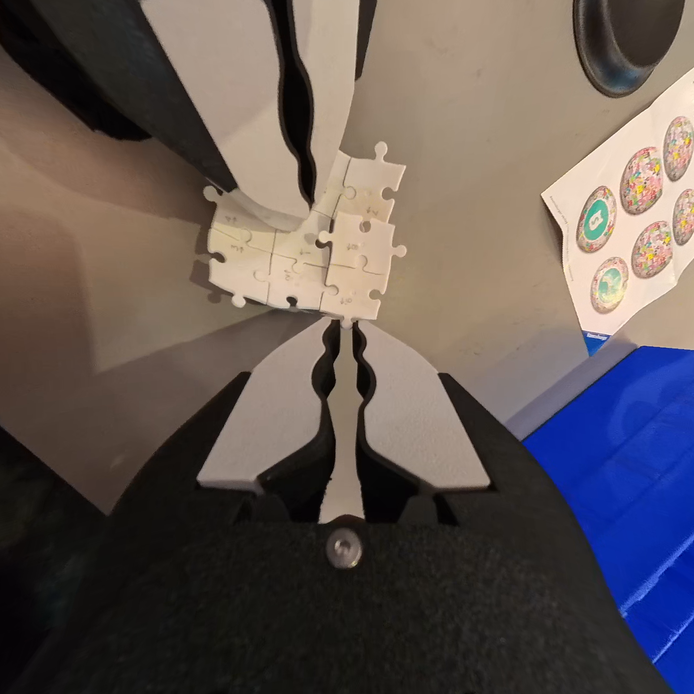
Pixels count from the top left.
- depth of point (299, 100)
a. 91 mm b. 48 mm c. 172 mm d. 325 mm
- a
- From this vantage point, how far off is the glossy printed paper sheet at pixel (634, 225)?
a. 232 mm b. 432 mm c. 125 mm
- a
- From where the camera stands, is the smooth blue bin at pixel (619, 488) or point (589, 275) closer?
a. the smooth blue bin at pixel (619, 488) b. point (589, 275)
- a
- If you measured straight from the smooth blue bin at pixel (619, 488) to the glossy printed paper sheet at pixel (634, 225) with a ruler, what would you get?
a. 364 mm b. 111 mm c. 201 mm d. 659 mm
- c
